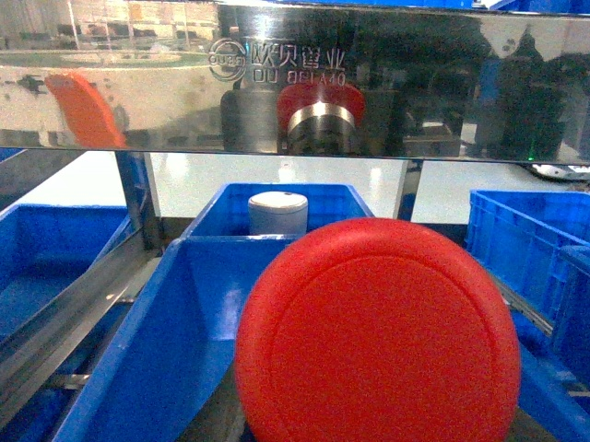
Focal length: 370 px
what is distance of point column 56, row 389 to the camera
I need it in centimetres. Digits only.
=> 52.7
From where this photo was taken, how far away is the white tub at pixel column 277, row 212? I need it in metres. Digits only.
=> 0.834
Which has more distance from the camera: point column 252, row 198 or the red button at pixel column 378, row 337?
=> point column 252, row 198
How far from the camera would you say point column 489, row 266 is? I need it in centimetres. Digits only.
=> 86.3
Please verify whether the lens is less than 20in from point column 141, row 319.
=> yes
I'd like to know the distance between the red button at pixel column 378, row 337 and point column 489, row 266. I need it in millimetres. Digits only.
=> 908
